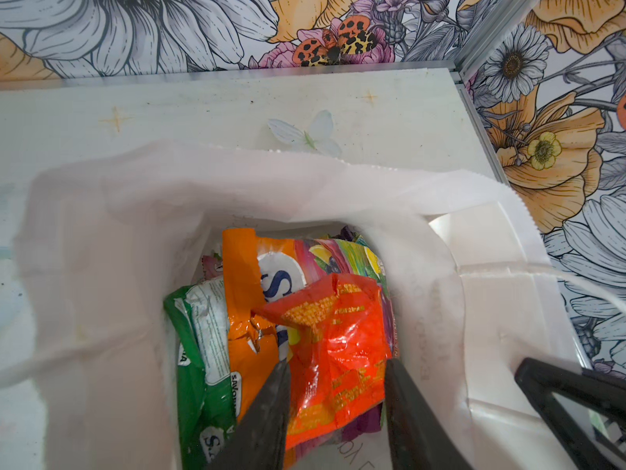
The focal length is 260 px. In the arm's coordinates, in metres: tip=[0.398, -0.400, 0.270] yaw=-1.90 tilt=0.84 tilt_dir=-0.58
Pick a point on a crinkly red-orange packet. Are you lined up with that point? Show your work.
Crinkly red-orange packet: at (339, 345)
Going straight down, the gripper lands at: (312, 362)
Error right in the picture ~ 0.014 m
Error up in the picture ~ 0.007 m
Picture right, in the arm's axes = (cos(yaw), sin(yaw)) = (cos(-1.90), sin(-1.90)) = (-0.323, -0.946)
Picture up, in the arm's axes = (-sin(yaw), cos(yaw)) = (0.946, -0.323)
Move = error right * picture right + error up * picture up = 0.014 * (-0.323, -0.946) + 0.007 * (0.946, -0.323) = (0.002, -0.016) m
New position = tip + move = (0.398, -0.400) + (0.002, -0.016) = (0.400, -0.416) m
Length of the move = sqrt(0.002**2 + (-0.016)**2) = 0.016 m
Lined up (within 0.02 m)? 0.016 < 0.02, so yes
